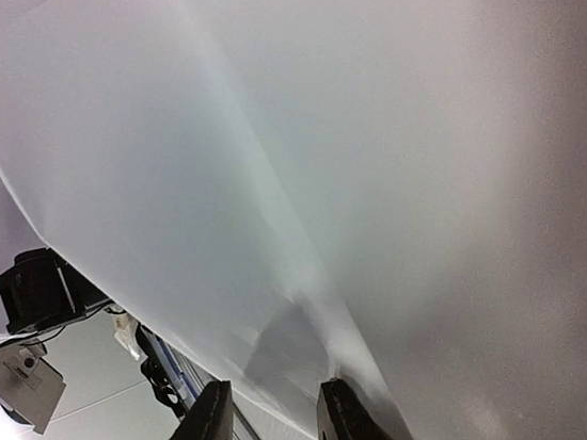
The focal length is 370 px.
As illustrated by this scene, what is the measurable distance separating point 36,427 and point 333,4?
79.0cm

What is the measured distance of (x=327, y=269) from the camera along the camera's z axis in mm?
91

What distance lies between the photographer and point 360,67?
0.064 meters

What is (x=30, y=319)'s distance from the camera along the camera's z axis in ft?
1.024

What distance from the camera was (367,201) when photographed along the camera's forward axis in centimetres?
7.4

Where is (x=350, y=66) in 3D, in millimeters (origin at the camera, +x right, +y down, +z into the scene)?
(11, -29, 65)

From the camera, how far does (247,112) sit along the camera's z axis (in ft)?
0.302

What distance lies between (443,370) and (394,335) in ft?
0.047

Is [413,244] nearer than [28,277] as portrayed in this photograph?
Yes

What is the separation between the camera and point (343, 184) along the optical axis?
0.077 metres

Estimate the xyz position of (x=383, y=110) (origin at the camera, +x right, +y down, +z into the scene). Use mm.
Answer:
(17, -20, 64)

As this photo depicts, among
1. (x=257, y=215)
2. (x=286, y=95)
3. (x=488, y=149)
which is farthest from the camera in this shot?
(x=257, y=215)

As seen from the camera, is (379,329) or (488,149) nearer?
(488,149)

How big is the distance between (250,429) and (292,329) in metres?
0.175

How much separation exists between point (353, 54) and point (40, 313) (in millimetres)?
399

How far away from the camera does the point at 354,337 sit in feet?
0.297

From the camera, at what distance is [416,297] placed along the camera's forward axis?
0.073 meters

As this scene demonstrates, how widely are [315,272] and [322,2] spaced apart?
2.53 inches

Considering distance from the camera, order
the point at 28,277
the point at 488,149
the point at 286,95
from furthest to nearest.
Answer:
the point at 28,277, the point at 286,95, the point at 488,149

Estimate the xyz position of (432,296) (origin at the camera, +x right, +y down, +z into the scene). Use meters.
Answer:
(0.028, 0.015, 0.070)

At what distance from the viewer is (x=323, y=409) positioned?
0.280 ft

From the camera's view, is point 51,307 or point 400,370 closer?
point 400,370

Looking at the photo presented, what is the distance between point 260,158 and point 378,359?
0.060 meters
